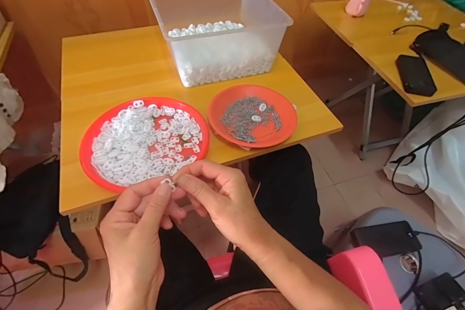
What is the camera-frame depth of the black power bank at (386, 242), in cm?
61.6
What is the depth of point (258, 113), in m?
0.544
